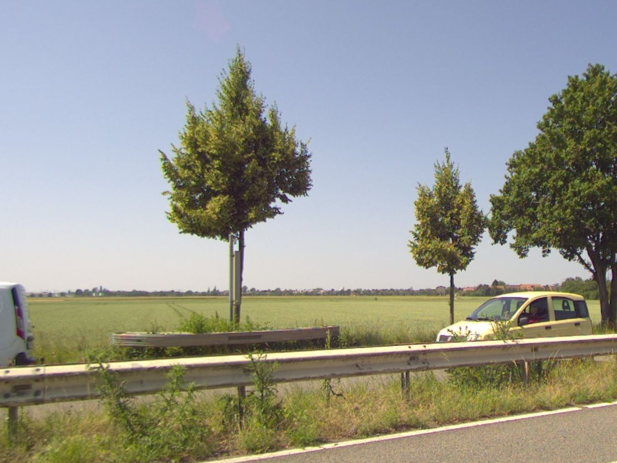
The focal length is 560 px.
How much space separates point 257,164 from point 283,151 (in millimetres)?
1510

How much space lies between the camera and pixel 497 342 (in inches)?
278

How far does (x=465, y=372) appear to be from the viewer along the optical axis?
6.94 m

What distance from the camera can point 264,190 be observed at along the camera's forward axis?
69.7 ft

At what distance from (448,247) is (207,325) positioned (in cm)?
1176

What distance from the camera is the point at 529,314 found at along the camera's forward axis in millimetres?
10713

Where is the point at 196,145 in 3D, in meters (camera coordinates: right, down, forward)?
(-3.79, -2.86, 20.61)

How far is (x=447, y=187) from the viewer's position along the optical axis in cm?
2561

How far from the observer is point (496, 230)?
3158 centimetres

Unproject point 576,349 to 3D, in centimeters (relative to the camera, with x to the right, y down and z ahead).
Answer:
(390, 165, 758)

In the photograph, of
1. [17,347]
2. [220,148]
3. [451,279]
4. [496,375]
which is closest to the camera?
[496,375]

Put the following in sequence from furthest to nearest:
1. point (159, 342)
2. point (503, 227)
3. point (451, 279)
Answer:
point (503, 227)
point (451, 279)
point (159, 342)

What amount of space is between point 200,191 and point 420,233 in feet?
32.0

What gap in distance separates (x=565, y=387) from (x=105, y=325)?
8.31 metres

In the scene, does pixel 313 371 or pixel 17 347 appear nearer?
pixel 313 371

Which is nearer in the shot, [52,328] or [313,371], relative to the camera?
[313,371]

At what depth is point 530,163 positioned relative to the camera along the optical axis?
96.0 ft

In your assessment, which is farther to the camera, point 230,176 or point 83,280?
point 230,176

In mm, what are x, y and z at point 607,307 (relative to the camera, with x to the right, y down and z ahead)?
(6498, 1572, 11229)

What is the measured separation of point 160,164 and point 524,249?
18224mm

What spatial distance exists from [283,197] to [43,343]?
12.8 meters

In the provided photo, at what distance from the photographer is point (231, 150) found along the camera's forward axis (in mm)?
19917

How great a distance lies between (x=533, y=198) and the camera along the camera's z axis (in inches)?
1236
